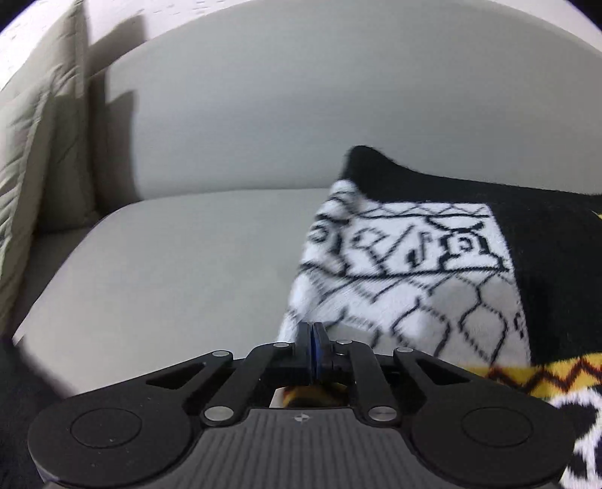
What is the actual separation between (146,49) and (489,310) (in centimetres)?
50.3

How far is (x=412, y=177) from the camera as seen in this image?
23.7 cm

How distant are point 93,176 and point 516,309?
57.3 cm

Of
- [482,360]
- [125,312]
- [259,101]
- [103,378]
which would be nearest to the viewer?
[482,360]

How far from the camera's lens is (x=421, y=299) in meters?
0.16

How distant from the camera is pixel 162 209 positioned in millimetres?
314

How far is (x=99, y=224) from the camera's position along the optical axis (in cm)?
33.2

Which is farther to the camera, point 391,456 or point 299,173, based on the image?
point 299,173

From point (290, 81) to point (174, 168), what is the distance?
0.659 ft

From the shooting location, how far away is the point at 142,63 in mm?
286

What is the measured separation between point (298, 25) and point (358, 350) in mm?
324

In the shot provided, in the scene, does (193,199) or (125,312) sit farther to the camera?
(193,199)

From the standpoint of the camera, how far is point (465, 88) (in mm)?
218

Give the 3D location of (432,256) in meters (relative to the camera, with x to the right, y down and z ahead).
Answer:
(0.089, -0.002, 0.180)

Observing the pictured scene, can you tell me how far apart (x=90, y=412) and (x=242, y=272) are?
6.50 inches

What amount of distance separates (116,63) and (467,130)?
51.3 centimetres

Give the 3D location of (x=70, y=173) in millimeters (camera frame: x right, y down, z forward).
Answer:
(-364, -136, 308)

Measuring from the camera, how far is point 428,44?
20.7 centimetres

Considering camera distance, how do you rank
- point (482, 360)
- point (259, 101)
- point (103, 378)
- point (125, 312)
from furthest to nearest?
point (259, 101) > point (125, 312) > point (103, 378) > point (482, 360)

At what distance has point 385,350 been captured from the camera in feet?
0.46

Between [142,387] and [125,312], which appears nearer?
[142,387]

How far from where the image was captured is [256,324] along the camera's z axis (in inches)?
6.78

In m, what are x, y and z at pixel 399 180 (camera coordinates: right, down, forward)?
(0.086, -0.072, 0.236)
